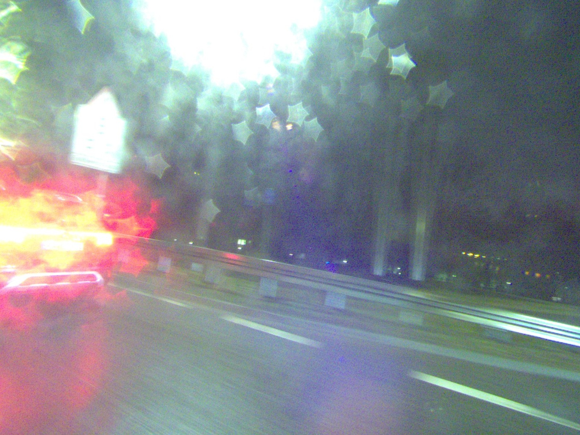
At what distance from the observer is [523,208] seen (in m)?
71.6

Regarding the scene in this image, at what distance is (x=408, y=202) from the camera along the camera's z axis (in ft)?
62.5

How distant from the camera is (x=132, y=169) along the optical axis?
430 inches

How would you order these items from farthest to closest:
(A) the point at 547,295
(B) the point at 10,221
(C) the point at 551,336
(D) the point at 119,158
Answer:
(A) the point at 547,295 > (D) the point at 119,158 > (C) the point at 551,336 > (B) the point at 10,221

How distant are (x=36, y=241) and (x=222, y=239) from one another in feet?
177

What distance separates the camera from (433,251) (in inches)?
2034

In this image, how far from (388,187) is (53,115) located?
14023 millimetres

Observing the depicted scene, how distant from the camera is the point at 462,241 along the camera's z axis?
5013 centimetres

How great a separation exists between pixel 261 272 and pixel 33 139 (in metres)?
7.58

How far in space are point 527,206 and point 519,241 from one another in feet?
72.9

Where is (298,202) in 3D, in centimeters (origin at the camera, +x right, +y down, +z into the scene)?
(136, -209, 5316)

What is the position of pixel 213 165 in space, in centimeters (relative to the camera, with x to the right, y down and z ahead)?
(-194, -126, 920)

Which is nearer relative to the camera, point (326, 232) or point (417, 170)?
point (417, 170)

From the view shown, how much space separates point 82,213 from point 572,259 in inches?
2997

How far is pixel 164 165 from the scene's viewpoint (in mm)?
11396

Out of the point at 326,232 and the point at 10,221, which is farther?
the point at 326,232

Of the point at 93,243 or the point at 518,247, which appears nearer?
the point at 93,243

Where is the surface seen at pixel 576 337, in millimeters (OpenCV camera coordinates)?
(4583, 1844, 5506)

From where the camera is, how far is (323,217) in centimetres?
4937

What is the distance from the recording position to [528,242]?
53007 millimetres

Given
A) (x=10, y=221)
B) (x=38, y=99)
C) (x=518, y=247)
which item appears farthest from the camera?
(x=518, y=247)

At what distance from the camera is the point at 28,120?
378 inches

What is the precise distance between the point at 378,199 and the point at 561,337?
41.8 ft
